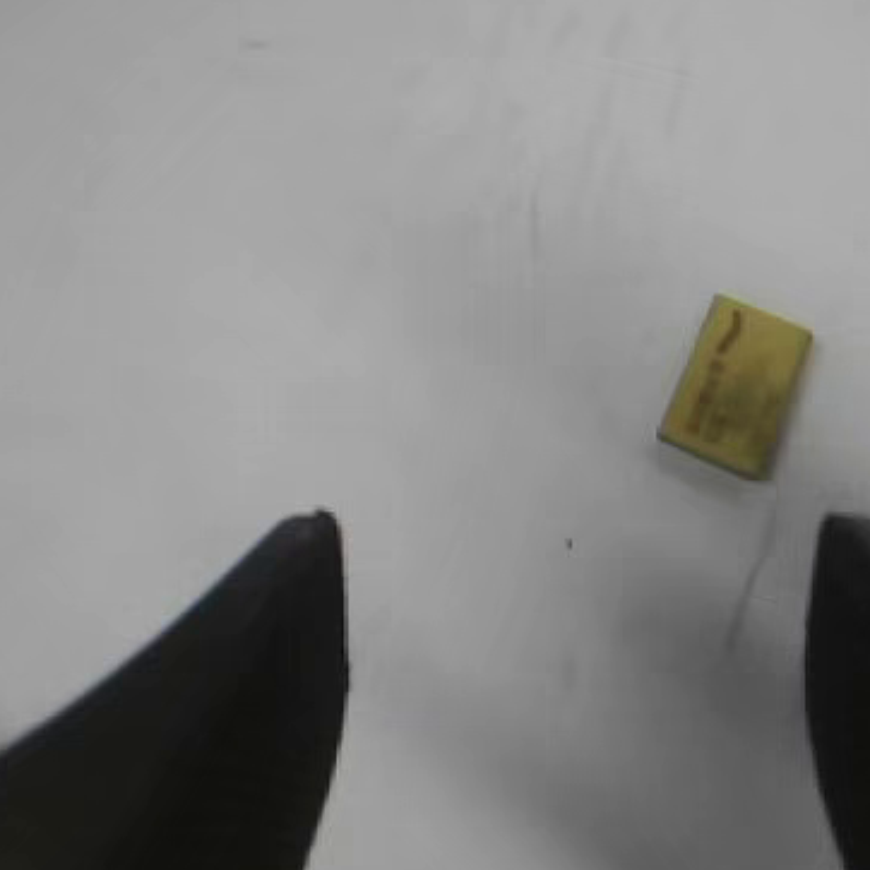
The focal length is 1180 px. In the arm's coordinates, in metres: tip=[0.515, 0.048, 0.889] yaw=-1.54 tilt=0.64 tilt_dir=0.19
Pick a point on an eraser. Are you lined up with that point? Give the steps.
Eraser: at (736, 385)
Spot straight below the gripper: (624, 597)
Gap right in the image ≈ 0.022 m
Gap up in the image ≈ 0.040 m
Image right, in the arm's axes = (cos(yaw), sin(yaw)) = (cos(-1.54), sin(-1.54)) = (0.031, -1.000)
Image up, in the arm's axes = (-sin(yaw), cos(yaw)) = (1.000, 0.031)
Move = gap right × image right + gap up × image up = 0.022 × (0.031, -1.000) + 0.040 × (1.000, 0.031) = (0.041, -0.021) m
Target = tip + move = (0.515, 0.048) + (0.041, -0.021) = (0.556, 0.027) m
Distance to move = √(0.041² + (-0.021)²) = 0.046 m
Lined up (within 0.02 m)? 0.046 ≥ 0.02, so no
